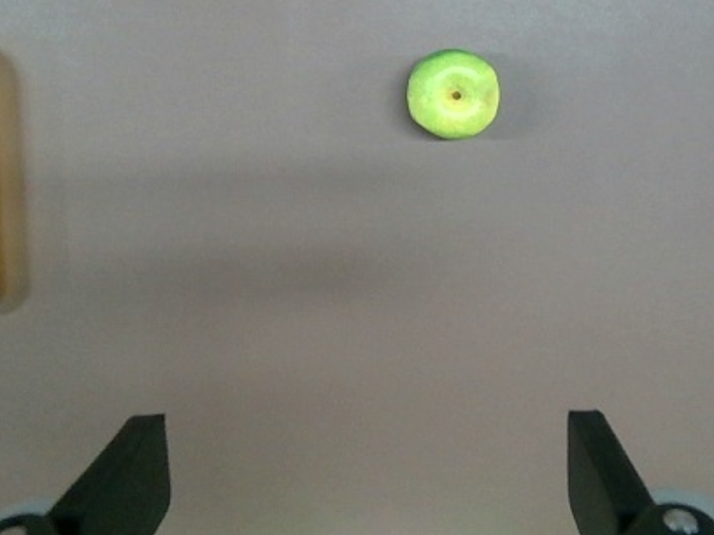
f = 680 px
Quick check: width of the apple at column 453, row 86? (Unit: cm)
7.7cm
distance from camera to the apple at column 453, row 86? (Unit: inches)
22.4in
